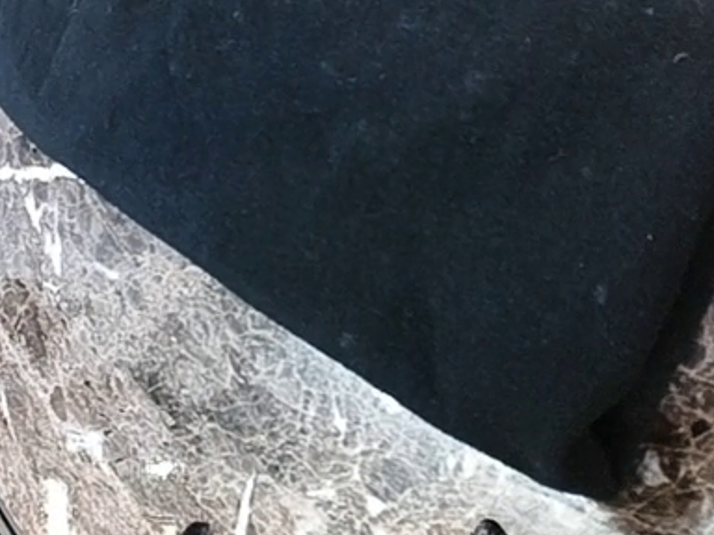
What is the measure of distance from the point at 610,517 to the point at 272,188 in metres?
0.092

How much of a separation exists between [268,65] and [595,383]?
0.289 ft

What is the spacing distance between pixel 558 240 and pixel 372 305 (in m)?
0.039

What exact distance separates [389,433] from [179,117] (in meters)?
0.086

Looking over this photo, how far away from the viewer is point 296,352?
0.150m

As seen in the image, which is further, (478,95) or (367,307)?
(367,307)

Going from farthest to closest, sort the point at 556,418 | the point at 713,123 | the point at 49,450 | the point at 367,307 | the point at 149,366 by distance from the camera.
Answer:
the point at 49,450 > the point at 149,366 > the point at 367,307 > the point at 556,418 > the point at 713,123

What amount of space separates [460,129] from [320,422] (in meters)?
0.080

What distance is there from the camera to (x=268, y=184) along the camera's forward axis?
12.9 cm

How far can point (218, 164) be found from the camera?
0.447ft

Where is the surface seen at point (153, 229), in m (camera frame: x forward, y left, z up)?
(0.151, 0.050, 0.009)

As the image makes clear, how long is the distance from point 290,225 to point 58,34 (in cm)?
12.2

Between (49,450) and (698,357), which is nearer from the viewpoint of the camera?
(698,357)

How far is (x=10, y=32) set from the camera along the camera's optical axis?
0.208m

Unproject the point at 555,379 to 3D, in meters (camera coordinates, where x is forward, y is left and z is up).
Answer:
(0.094, -0.030, -0.017)

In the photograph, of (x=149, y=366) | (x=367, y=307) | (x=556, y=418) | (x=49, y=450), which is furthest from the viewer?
(x=49, y=450)

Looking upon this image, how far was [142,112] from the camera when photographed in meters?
0.149

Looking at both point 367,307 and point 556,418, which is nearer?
point 556,418

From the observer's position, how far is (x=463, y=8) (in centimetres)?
9.6

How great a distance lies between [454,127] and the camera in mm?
101

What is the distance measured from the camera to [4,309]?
277 millimetres

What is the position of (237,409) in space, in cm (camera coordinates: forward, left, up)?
(16.7, 3.2, -3.9)

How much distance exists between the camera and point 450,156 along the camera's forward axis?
0.336ft
